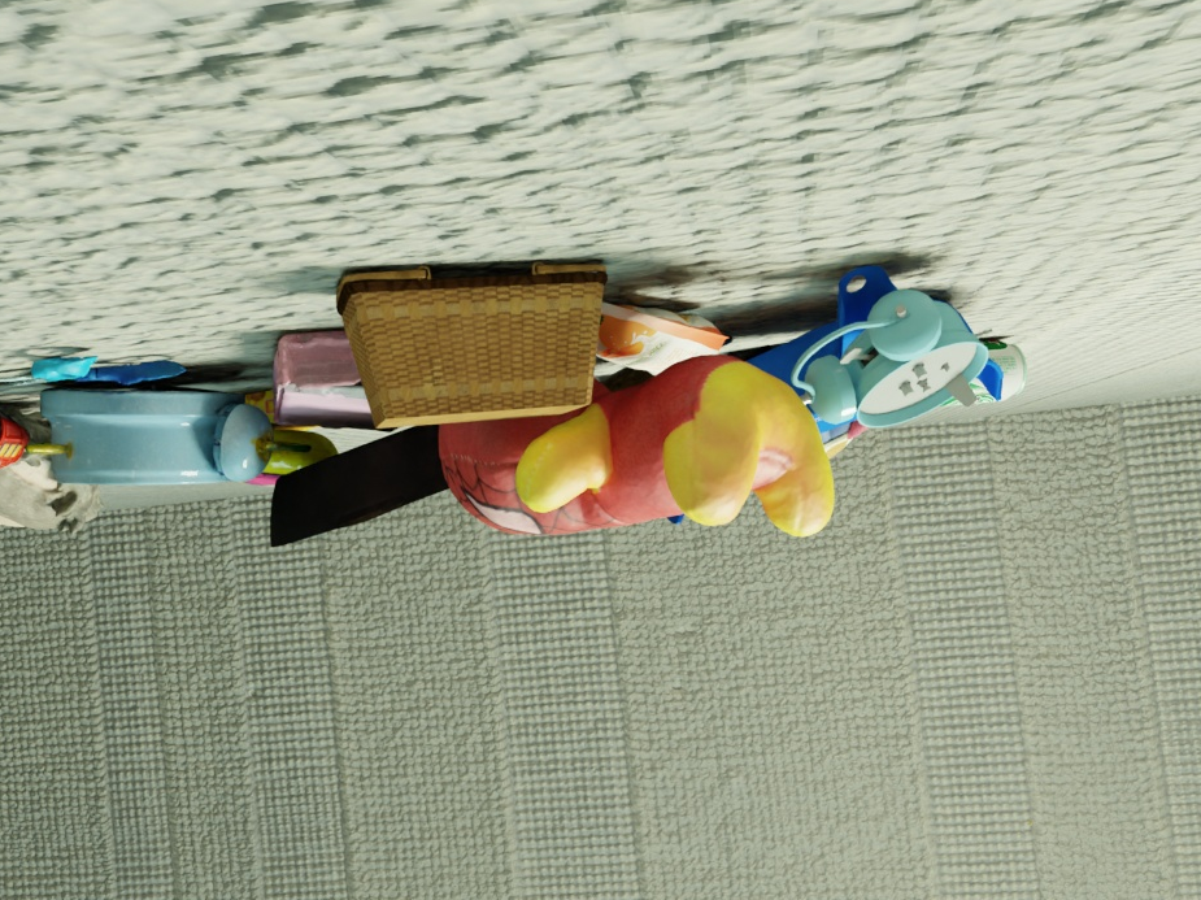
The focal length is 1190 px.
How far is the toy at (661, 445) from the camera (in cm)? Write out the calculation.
Edge pixels: (439, 448), (825, 448)
Physical size ≈ 20.0 cm
Size in the image = 825 - 439 = 386 px
Depth = focal length · physical size / size in the image = 1190 · 20.0 / 386 = 61.7 cm
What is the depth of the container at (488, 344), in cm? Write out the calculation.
Edge pixels: (336, 305), (604, 293)
Physical size ≈ 11.8 cm
Size in the image = √((604 - 336)² + (305 - 293)²) = 268 px
Depth = focal length · physical size / size in the image = 1190 · 11.8 / 268 = 52.4 cm
